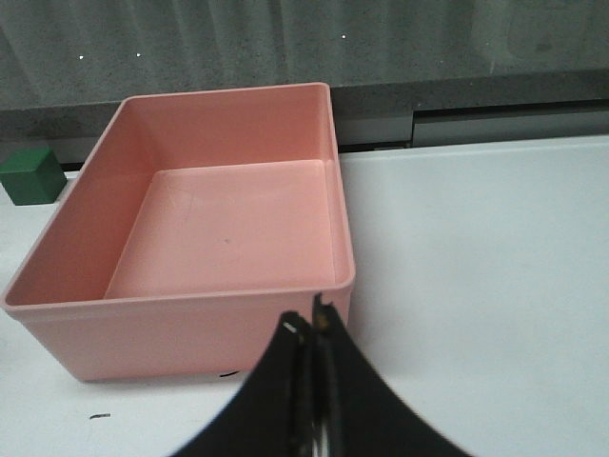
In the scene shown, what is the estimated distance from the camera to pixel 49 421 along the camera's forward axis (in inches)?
13.93

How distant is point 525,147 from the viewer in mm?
590

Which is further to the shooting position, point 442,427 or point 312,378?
point 442,427

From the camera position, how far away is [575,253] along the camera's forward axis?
0.445 meters

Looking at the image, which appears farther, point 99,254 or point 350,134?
point 350,134

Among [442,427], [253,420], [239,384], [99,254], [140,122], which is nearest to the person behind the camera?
[253,420]

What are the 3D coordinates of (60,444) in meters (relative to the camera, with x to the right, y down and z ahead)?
(-0.173, 0.163, 0.340)

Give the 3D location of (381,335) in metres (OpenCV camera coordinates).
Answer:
(0.066, 0.098, 0.390)

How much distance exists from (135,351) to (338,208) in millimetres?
190

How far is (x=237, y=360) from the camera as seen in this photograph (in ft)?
1.175

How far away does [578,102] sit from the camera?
57.6 centimetres

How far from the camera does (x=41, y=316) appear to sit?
1.025 ft

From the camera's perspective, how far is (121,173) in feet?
1.649

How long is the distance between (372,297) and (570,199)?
257 mm

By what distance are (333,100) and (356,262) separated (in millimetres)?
213

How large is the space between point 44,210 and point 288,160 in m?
0.297

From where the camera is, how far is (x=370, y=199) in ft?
1.739

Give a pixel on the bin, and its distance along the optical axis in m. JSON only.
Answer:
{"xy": [190, 306], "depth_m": 0.310}
